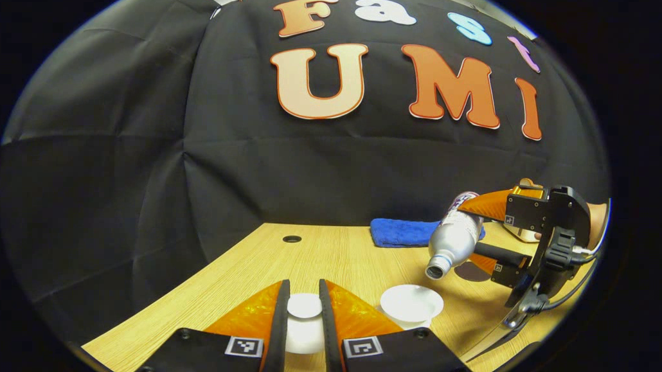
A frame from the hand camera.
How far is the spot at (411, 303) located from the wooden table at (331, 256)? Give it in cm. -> 28.8 cm
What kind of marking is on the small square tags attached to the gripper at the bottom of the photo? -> black-and-white blocky code pattern
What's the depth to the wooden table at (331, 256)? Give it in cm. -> 46.9 cm
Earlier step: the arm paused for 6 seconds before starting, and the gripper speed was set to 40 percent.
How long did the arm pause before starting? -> The arm paused for 6 seconds.
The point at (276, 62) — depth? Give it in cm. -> 57.5 cm
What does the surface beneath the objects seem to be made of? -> It seems to be made of light-coloured wood or a wood-effect material.
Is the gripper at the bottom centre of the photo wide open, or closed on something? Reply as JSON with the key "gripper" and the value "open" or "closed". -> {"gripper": "closed"}
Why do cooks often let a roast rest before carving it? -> Resting lets the juices settle in the meat so that less runs out when it is cut.
